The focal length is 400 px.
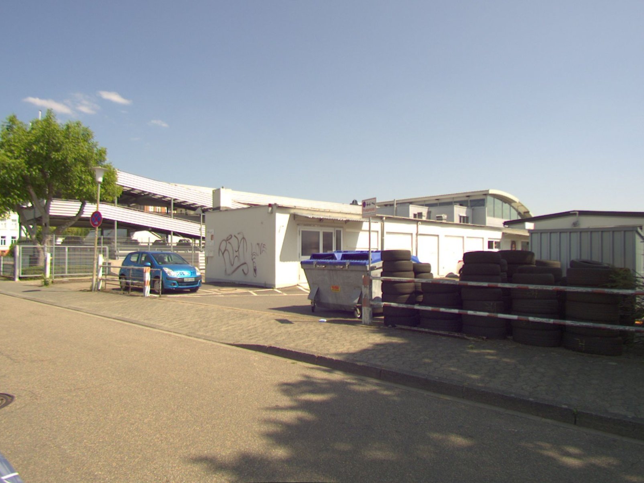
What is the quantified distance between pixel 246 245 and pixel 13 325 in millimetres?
9900

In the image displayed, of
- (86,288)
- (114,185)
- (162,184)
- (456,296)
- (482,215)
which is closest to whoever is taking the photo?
(456,296)

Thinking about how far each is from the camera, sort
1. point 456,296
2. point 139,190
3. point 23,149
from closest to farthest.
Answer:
point 456,296 → point 23,149 → point 139,190

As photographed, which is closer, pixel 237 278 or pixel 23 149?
pixel 237 278

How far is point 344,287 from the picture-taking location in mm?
8814

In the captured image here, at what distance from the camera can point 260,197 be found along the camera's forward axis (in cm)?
4913

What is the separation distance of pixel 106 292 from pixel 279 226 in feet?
22.2

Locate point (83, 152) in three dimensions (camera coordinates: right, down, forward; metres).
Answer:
(-14.46, -5.25, 23.47)

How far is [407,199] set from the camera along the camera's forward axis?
68262mm

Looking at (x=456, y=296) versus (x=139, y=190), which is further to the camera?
(x=139, y=190)

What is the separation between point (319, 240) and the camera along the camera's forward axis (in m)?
17.4

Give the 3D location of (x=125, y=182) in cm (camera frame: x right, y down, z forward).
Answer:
(-1701, -498, 3371)

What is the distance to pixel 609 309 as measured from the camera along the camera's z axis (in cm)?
563

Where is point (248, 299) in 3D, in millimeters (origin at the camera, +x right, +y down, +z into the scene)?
(-2327, 1766, 12489)

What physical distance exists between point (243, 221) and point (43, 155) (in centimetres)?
1483

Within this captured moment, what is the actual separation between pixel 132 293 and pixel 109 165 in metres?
18.3

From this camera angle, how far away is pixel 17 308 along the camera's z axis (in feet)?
34.8

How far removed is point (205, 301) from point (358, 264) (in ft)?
17.5

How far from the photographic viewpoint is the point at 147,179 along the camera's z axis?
116ft

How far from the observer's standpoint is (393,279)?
736cm

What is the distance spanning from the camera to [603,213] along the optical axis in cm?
3846

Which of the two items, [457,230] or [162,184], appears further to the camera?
[162,184]

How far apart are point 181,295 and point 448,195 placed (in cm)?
5604
